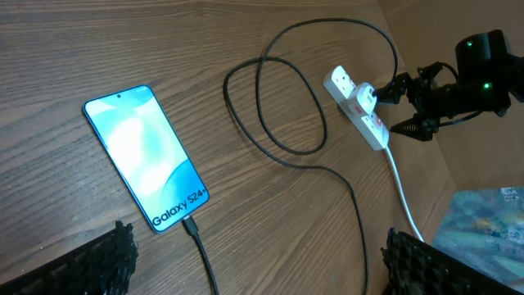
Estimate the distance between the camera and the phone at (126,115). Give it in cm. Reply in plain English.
The z-distance from the camera to the phone is 29 cm.
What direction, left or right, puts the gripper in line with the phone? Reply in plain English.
Horizontally, the phone is offset from the gripper to the left.
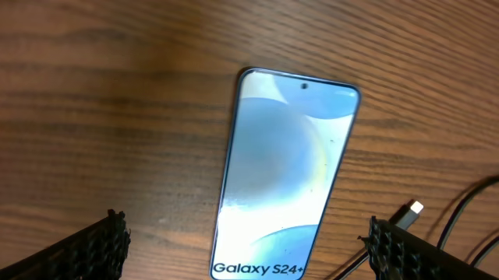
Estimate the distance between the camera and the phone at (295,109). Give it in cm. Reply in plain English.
The z-distance from the camera to the phone is 15 cm.
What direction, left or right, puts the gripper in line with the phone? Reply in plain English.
Horizontally, the phone is offset from the gripper to the right.
